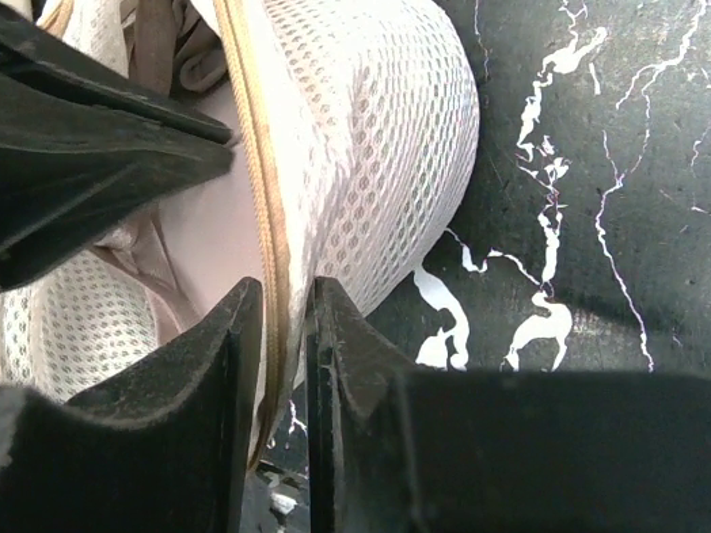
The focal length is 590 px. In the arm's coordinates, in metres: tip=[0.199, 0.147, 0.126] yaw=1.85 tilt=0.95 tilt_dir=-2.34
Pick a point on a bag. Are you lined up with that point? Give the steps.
Bag: at (120, 296)
Where the gripper would land, going straight down: (446, 240)
Gap right in the picture ≈ -0.089 m
Gap up in the picture ≈ -0.016 m
Picture right, in the arm's axes = (cos(yaw), sin(yaw)) = (cos(1.85), sin(1.85)) = (-0.276, 0.961)
Picture up, in the arm's axes = (-sin(yaw), cos(yaw)) = (-0.961, -0.276)
Move = gap right · picture right + gap up · picture up = -0.089 · (-0.276, 0.961) + (-0.016) · (-0.961, -0.276) = (0.040, -0.081) m
New position = tip + move = (0.199, 0.147) + (0.040, -0.081) = (0.239, 0.066) m
Distance to move = √(0.040² + (-0.081)²) = 0.090 m
Lined up (within 0.02 m)? 0.090 ≥ 0.02, so no
